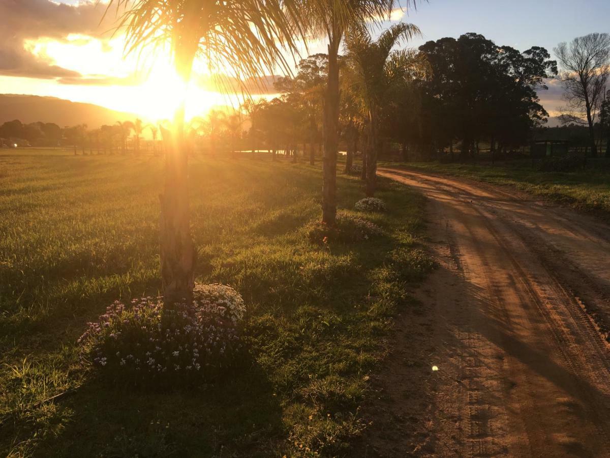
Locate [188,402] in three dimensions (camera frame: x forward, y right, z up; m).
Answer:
(4.80, -1.44, -2.15)

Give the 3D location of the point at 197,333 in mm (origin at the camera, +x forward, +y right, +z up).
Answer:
(5508, -1521, -1485)

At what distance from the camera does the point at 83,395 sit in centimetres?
497

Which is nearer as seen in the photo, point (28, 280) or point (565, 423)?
point (565, 423)

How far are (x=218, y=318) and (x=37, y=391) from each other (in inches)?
95.7

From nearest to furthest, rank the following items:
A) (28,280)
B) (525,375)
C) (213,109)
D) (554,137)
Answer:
(525,375) < (213,109) < (28,280) < (554,137)

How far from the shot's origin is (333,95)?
12.6 m

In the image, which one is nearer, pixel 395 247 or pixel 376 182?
pixel 395 247

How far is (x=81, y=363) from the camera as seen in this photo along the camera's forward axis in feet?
18.8

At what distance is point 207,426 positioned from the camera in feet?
14.4

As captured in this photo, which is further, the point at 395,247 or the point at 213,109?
the point at 395,247

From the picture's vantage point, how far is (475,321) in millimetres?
6922

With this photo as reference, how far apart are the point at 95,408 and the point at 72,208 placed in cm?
1759

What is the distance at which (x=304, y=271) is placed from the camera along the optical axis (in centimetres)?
945

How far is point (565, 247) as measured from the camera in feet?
36.9

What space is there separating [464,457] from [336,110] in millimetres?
10732

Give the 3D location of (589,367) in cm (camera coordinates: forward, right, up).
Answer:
(536, 394, -191)

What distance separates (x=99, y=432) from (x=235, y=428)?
1.47 m

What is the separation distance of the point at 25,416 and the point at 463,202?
1952cm

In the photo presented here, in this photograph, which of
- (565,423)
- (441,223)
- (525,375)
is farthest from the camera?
(441,223)

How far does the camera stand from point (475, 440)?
4.14 m

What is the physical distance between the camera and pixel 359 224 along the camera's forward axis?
13.2 m

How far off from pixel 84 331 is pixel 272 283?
384 centimetres
